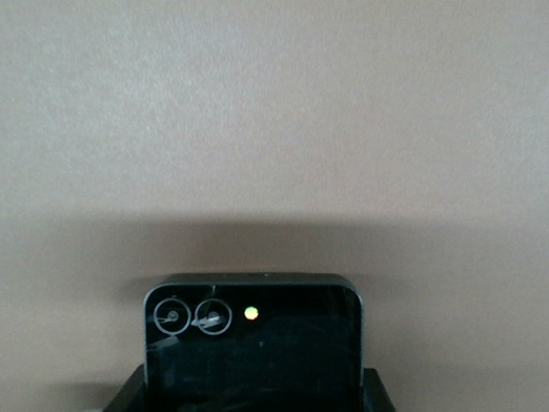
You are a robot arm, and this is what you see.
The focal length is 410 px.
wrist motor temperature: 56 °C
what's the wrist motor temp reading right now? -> The wrist motor temperature reads 56 °C.
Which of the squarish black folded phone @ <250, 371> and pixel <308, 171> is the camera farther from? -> pixel <308, 171>
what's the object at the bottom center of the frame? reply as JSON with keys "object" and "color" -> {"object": "phone", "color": "black"}
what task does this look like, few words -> gripping or handling a phone
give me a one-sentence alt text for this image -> A black phone with two ringed camera lenses and a small flash, seen against a plain beige surface.
